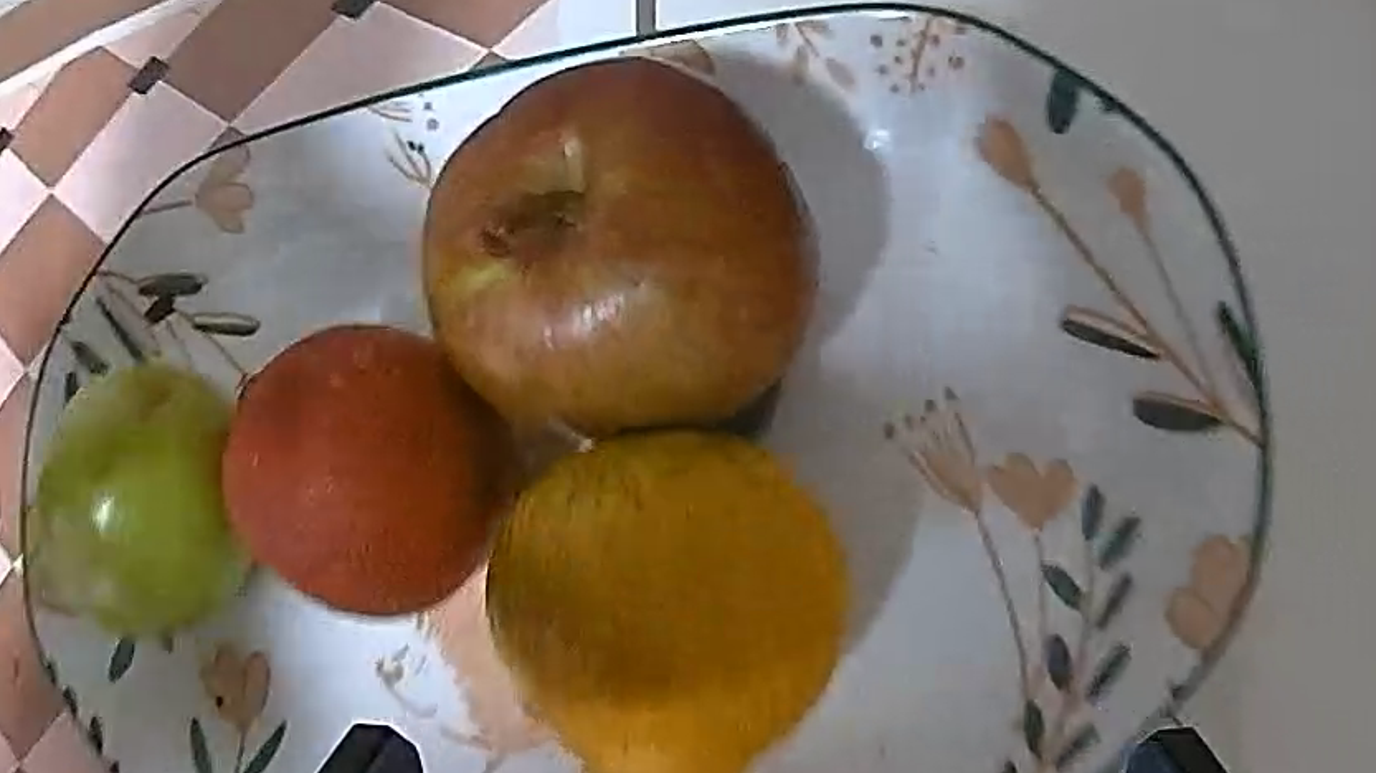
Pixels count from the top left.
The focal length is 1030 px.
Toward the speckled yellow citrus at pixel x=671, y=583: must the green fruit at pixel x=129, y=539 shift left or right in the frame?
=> right
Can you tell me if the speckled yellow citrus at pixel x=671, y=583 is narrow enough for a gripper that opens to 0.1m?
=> Yes.
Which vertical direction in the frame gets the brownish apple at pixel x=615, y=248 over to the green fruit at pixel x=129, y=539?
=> down
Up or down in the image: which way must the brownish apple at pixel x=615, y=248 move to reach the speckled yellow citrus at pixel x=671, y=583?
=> down
